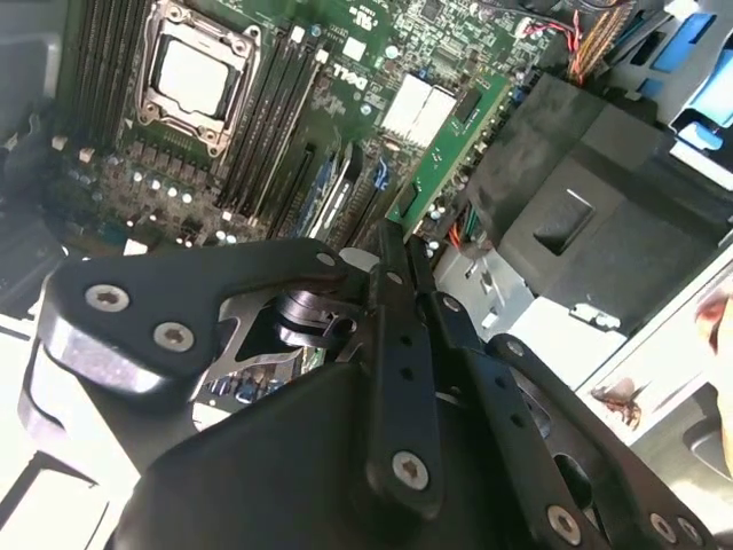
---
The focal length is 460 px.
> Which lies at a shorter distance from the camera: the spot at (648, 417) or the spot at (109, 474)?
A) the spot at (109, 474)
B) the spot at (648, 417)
A) the spot at (109, 474)
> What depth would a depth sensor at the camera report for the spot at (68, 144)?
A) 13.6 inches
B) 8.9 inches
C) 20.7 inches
A) 13.6 inches
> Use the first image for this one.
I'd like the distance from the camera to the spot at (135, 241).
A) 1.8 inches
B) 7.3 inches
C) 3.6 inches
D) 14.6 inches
D) 14.6 inches
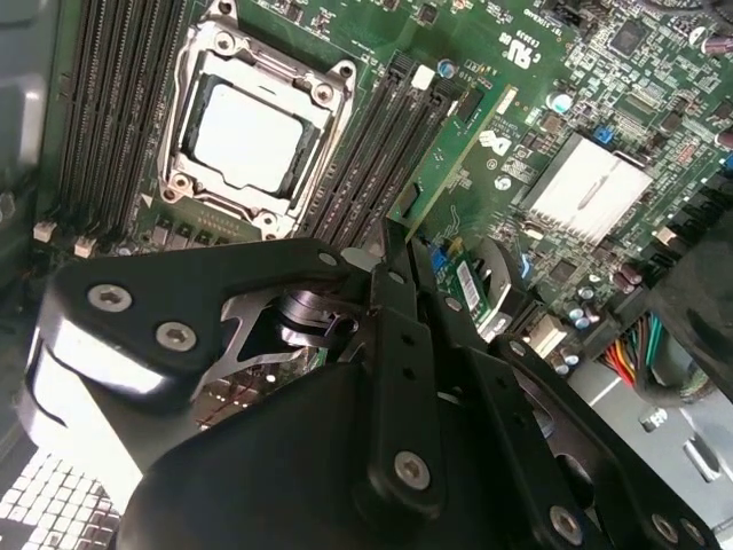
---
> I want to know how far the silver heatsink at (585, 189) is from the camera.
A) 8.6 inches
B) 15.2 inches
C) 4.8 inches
A) 8.6 inches
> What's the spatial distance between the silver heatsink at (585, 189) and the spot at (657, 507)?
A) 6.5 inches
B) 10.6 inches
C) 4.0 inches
A) 6.5 inches
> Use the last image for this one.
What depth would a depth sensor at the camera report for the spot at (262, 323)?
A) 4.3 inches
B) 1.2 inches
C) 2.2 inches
A) 4.3 inches
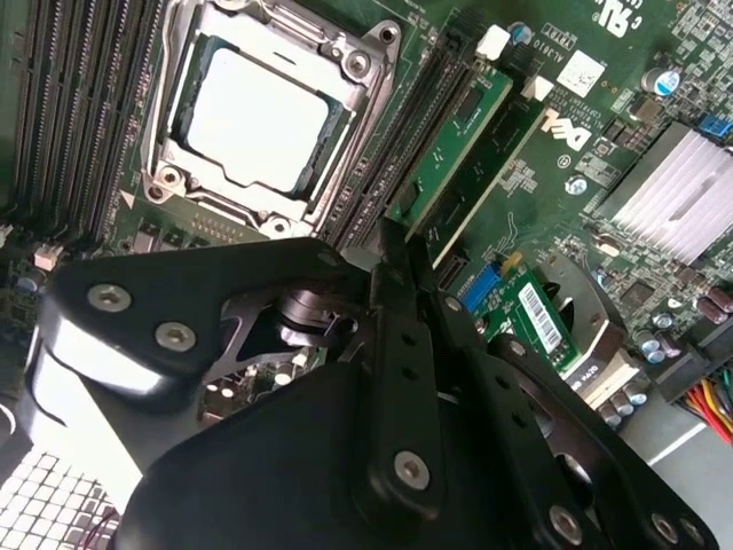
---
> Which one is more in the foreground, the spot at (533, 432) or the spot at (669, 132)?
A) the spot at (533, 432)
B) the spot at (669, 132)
A) the spot at (533, 432)
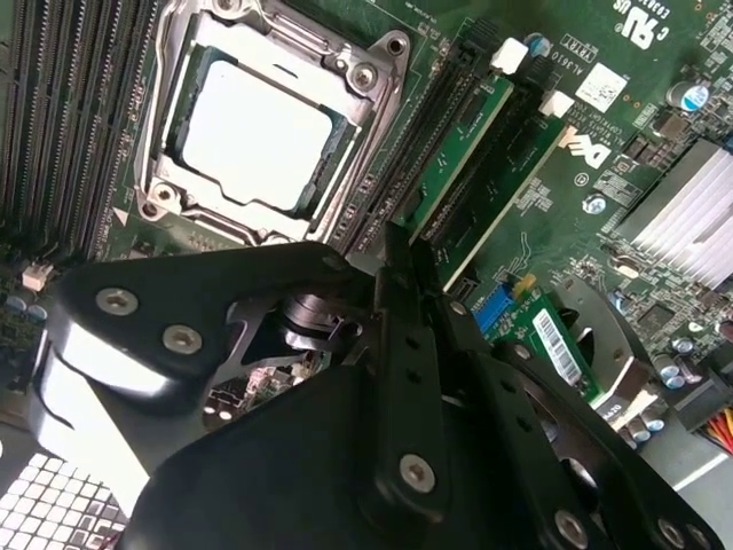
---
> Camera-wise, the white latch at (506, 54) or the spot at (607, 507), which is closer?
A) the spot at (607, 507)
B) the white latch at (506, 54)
A) the spot at (607, 507)
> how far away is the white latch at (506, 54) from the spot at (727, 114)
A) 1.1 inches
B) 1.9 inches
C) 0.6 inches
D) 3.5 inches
D) 3.5 inches
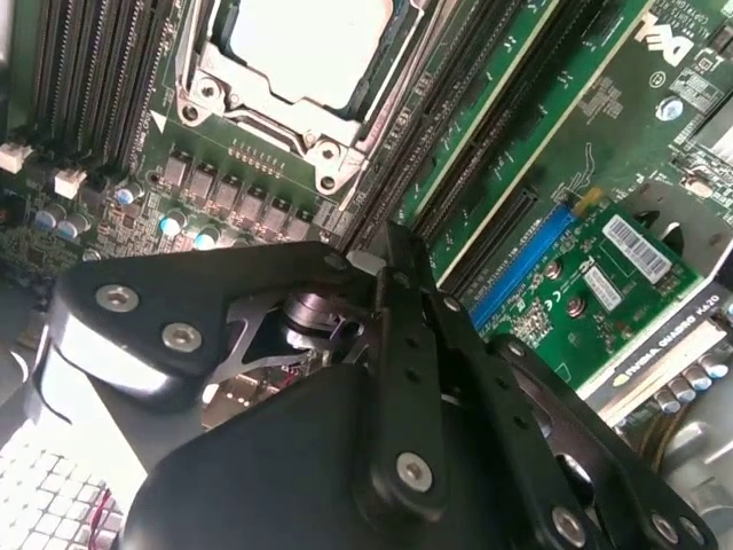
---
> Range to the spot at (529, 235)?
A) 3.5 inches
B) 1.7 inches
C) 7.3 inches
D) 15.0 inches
C) 7.3 inches
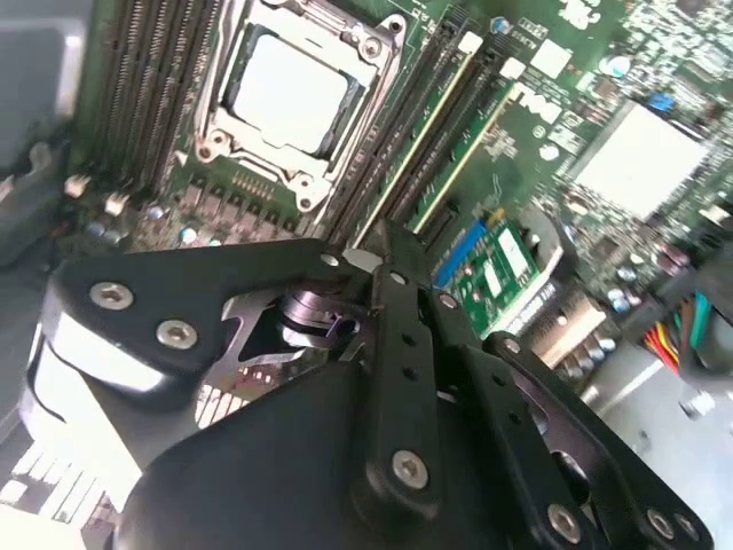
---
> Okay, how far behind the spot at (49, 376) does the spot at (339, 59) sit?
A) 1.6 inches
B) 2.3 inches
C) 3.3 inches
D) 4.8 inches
D) 4.8 inches
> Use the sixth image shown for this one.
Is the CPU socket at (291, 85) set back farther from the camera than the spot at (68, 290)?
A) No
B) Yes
B) Yes
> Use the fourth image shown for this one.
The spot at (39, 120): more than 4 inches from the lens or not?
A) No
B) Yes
B) Yes
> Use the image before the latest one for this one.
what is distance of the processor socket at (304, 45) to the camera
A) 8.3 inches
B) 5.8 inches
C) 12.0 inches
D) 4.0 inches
B) 5.8 inches
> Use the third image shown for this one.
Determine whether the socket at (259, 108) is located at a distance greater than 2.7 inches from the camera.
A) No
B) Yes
B) Yes
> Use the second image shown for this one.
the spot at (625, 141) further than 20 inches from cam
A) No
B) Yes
A) No
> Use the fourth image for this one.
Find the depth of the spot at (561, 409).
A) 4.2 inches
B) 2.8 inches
A) 4.2 inches
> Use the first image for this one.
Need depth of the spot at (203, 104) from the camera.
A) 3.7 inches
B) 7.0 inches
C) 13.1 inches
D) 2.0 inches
C) 13.1 inches
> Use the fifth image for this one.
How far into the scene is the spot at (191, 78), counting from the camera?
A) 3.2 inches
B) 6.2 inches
B) 6.2 inches
